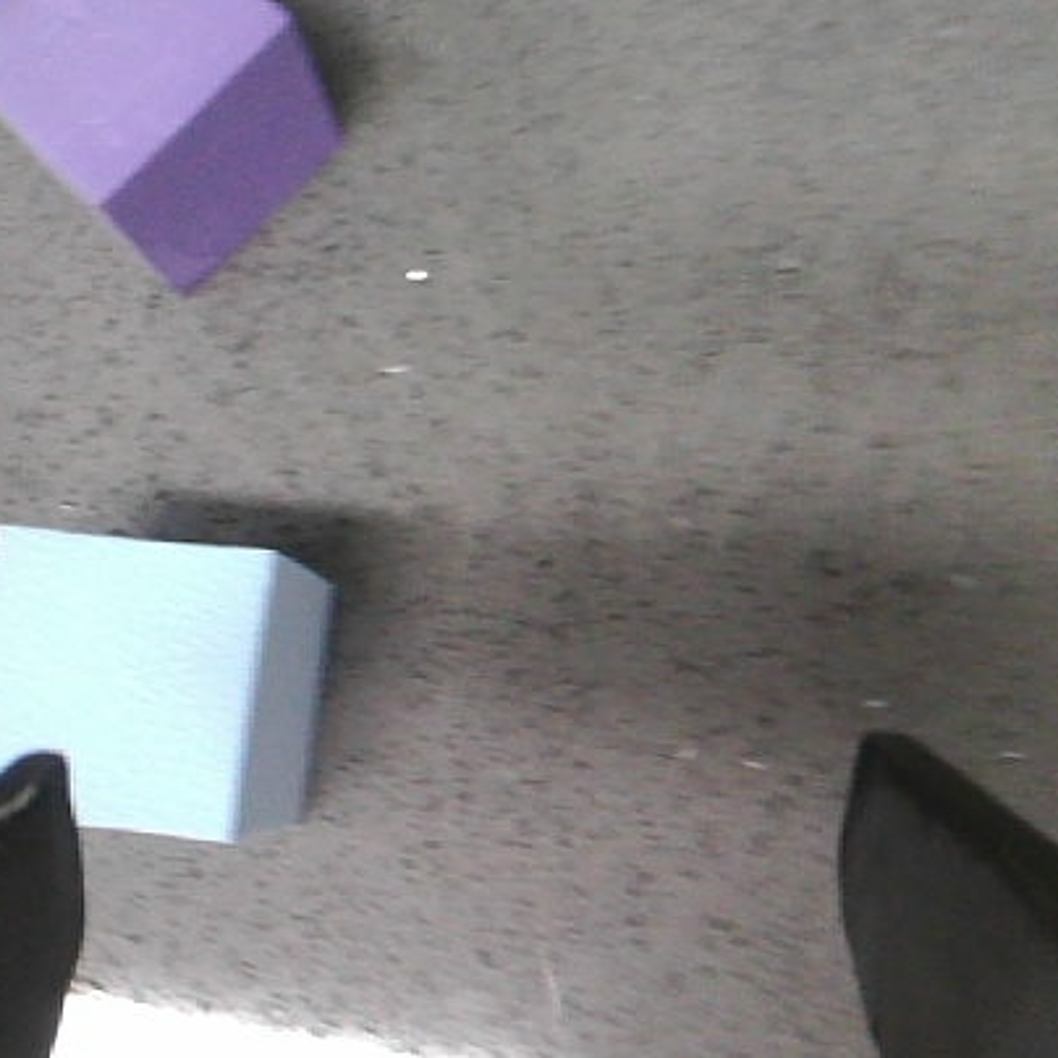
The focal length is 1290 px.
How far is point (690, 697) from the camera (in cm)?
30.9
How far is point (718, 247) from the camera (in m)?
0.331
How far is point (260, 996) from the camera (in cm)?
30.5
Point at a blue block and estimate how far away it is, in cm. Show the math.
Position in the image: (150, 661)
Edges: (120, 828), (158, 542)
Size in the image = √((158 − 120)² + (828 − 542)²) = 289 px
Real size ≈ 5.3 cm
Distance = focal length × real size ÷ size in the image = 1290 × 5.3 ÷ 289 = 23.7 cm
